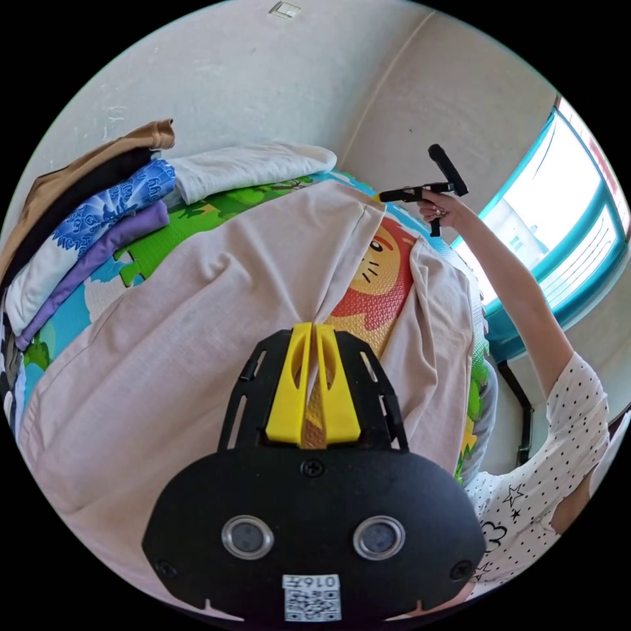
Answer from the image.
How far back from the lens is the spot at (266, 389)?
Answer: 0.08 m, roughly.
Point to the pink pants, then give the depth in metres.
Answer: (197, 328), 0.18 m
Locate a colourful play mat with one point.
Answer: (374, 263)
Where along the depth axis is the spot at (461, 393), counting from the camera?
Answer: Maybe 0.24 m.
